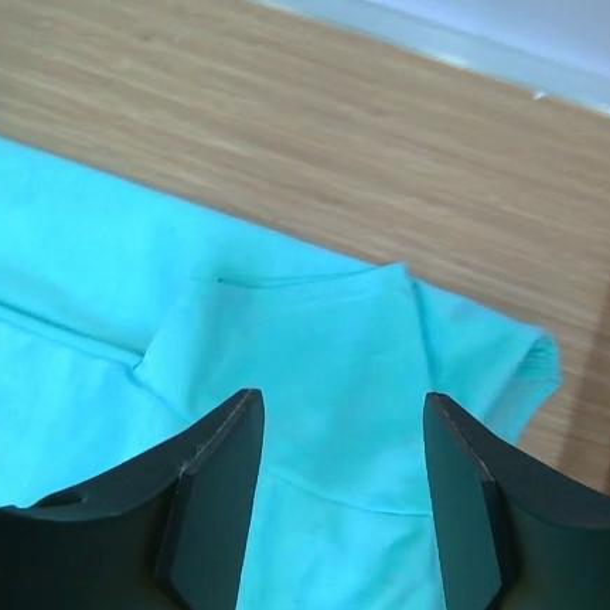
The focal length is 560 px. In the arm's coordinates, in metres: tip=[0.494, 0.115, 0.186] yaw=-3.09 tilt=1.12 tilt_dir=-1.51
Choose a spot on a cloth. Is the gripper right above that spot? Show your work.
Cloth: pixel (88, 310)
Where the gripper would land: (347, 444)
Gap right in the picture ~ -0.156 m
Gap up in the picture ~ 0.077 m
Picture right, in the arm's axes = (cos(yaw), sin(yaw)) = (cos(-3.09), sin(-3.09)) = (-0.999, -0.052)
Picture up, in the arm's axes = (-sin(yaw), cos(yaw)) = (0.052, -0.999)
Move = gap right * picture right + gap up * picture up = -0.156 * (-0.999, -0.052) + 0.077 * (0.052, -0.999) = (0.160, -0.069) m
Goal = tip + move = (0.494, 0.115) + (0.160, -0.069) = (0.654, 0.046) m
Distance to move = sqrt(0.160**2 + (-0.069)**2) = 0.174 m
Lined up (within 0.02 m)? 0.174 >= 0.02, so no
